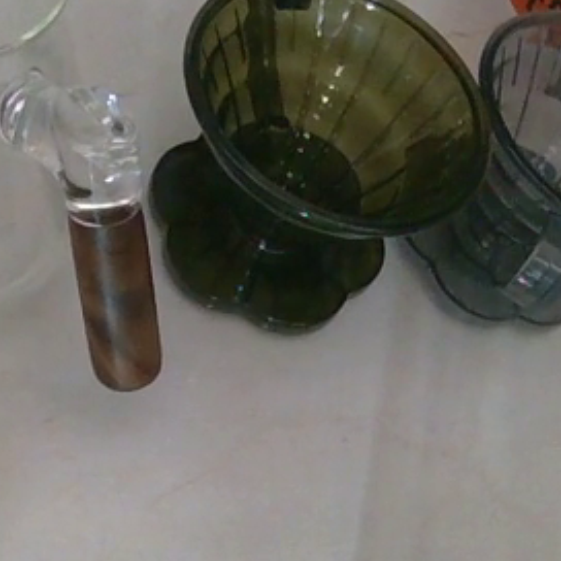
(1) Looking at the picture, what's the actual width of the brown handle? I need it in inches.
Solution: 0.8
(2) Camera-to-brown handle range? I need it in inches.
Solution: 8.5
